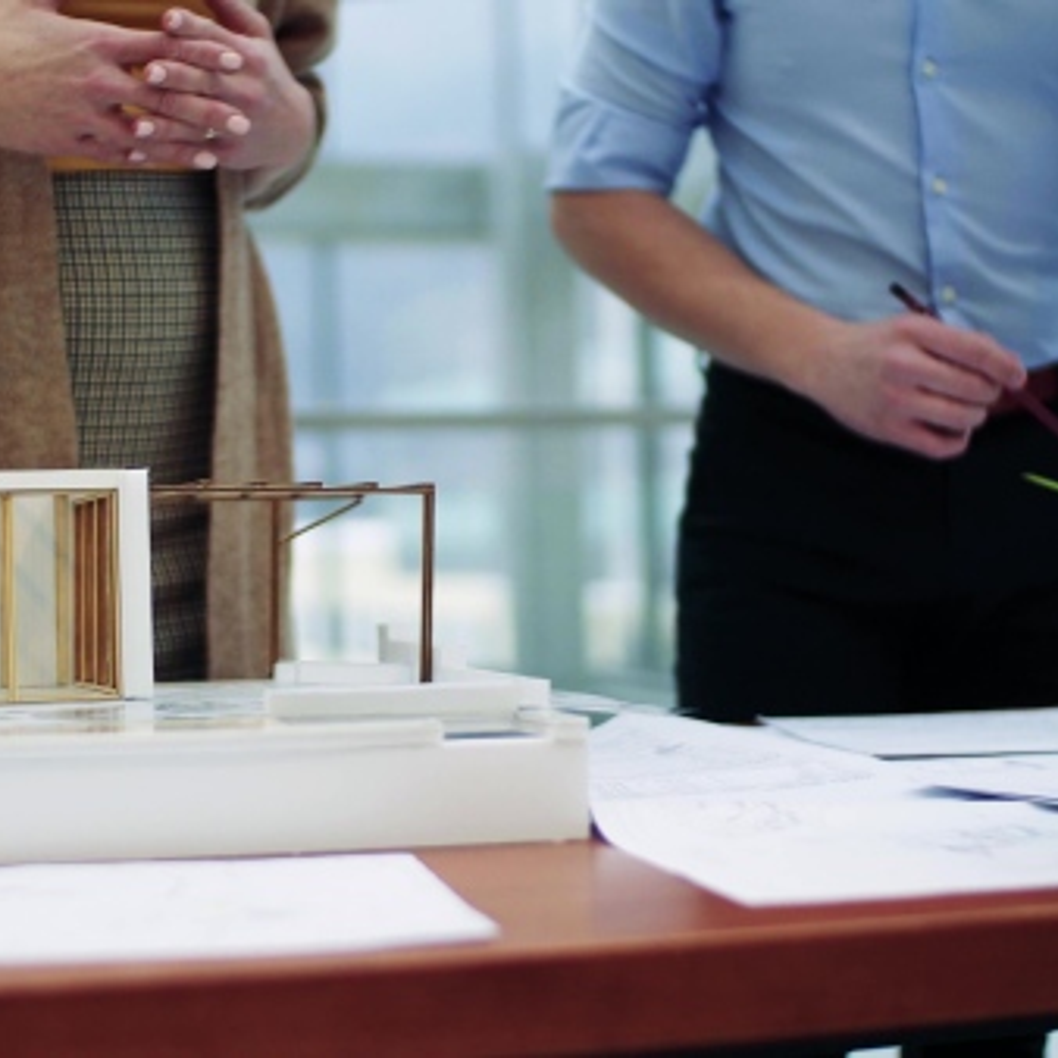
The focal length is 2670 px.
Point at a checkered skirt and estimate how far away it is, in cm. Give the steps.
Pixel: (148, 367)
Opposite edges: (123, 173), (186, 674)
Apparent span = √((186 - 123)² + (674 - 173)²) = 505 px
True span ≈ 35.2 cm
Distance = focal length × true span / apparent span = 2670 × 35.2 / 505 = 186.1 cm
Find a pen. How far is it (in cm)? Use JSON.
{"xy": [1015, 392], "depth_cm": 185.3}
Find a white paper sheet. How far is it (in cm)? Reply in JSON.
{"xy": [51, 912], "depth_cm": 119.7}
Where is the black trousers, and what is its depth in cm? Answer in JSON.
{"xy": [893, 564], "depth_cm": 198.2}
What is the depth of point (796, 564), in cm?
200.3
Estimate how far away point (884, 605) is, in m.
1.991
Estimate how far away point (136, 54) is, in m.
1.694
